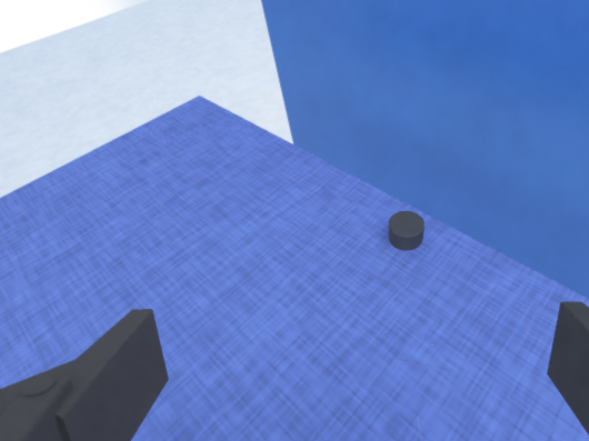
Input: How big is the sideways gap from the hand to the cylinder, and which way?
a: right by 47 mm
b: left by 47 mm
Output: a: right by 47 mm
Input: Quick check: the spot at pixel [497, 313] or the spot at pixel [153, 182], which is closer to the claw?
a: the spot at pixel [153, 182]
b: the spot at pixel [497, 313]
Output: b: the spot at pixel [497, 313]
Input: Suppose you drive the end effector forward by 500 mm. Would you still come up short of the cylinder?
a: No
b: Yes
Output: a: No
